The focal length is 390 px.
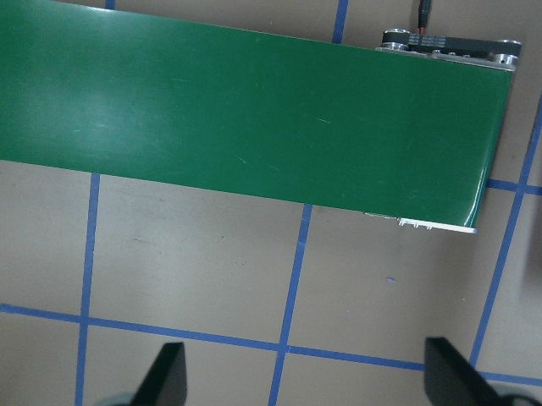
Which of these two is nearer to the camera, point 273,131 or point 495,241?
point 273,131

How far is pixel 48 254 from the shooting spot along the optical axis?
1.509 ft

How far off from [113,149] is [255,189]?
0.456 feet

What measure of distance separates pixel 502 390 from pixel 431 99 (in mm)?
390

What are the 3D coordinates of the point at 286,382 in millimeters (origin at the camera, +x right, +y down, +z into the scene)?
(15, 228, 493)

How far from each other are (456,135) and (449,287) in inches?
7.76

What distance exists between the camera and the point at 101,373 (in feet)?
1.608

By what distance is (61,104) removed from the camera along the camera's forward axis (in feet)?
1.188

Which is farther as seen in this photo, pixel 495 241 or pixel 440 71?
pixel 495 241

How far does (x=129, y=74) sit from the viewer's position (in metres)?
0.359

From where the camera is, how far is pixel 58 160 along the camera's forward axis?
369 millimetres

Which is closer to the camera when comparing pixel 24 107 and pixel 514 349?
pixel 24 107

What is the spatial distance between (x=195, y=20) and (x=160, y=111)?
118 mm

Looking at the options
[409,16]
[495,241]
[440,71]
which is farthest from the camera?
[495,241]

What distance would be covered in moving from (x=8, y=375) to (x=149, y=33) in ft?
1.491

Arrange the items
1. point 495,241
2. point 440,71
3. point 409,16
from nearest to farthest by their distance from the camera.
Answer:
point 440,71, point 409,16, point 495,241

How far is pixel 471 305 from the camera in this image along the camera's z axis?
47.4 cm

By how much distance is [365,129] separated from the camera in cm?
36.7

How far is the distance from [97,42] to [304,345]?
1.309 feet

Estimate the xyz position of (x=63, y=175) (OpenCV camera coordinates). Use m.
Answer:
(-0.238, -0.031, 0.442)

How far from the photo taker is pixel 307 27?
1.355ft

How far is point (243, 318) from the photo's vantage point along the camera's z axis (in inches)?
18.76

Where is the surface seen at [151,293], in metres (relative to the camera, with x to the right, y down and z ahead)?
(-0.148, 0.110, 0.470)
